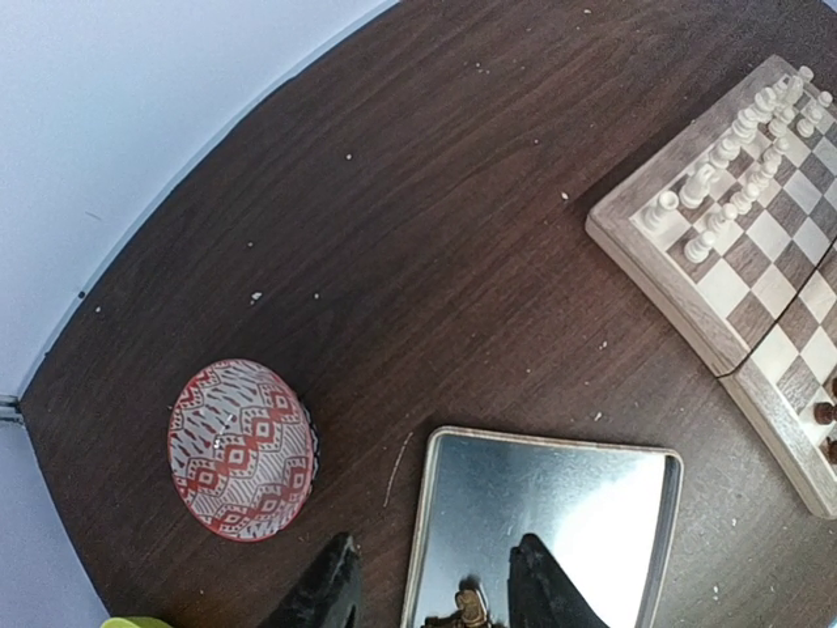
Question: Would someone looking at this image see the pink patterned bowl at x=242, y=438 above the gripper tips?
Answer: Yes.

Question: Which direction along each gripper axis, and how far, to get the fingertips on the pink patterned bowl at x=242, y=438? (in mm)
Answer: 143 mm left, 114 mm down, 177 mm forward.

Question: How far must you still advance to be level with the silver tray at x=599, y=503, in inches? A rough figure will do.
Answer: 5 in.

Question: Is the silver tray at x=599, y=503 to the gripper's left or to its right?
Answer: Right.

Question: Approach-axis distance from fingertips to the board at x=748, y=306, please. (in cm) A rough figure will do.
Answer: 16 cm.

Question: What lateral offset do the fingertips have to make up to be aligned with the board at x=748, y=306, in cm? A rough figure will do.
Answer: 21 cm right.

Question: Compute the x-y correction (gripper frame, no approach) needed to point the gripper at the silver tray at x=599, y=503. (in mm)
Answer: 108 mm right, 124 mm down.

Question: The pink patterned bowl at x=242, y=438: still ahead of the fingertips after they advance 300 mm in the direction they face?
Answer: No.

